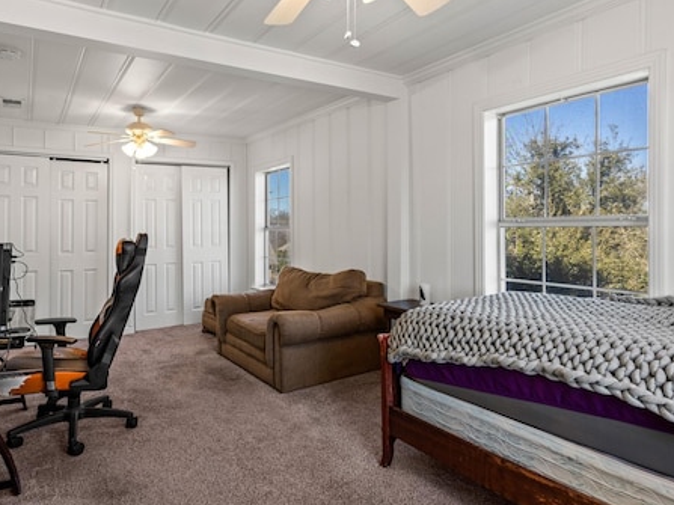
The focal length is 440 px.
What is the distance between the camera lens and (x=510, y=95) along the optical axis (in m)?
3.04

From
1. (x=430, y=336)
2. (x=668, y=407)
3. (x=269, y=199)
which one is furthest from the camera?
(x=269, y=199)

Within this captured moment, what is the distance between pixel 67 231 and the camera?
4.82 metres

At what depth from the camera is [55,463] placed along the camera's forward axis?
220 cm

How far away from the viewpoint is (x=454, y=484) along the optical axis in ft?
7.34

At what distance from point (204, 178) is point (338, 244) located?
2.36 m

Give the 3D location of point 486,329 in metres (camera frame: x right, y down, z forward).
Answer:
(0.60, 0.31, 1.93)

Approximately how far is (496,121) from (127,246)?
2.70m

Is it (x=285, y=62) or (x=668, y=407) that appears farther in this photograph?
(x=285, y=62)

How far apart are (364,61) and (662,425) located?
2.78 m

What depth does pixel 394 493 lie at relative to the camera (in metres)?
2.12

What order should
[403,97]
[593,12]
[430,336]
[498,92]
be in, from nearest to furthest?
[430,336] → [593,12] → [498,92] → [403,97]

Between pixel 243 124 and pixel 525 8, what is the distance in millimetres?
3355

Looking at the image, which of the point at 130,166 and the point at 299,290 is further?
the point at 130,166

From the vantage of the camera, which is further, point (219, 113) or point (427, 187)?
point (219, 113)

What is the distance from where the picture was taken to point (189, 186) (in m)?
5.59

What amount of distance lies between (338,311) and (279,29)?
7.04 feet

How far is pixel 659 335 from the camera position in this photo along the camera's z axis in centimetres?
168

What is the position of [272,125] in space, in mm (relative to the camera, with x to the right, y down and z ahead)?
(-821, -1566, 5287)

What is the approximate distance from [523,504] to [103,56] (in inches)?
138

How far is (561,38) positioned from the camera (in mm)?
2781

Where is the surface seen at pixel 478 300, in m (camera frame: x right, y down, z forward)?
(0.71, 0.25, 2.40)

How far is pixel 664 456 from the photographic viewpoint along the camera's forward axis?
4.84 feet
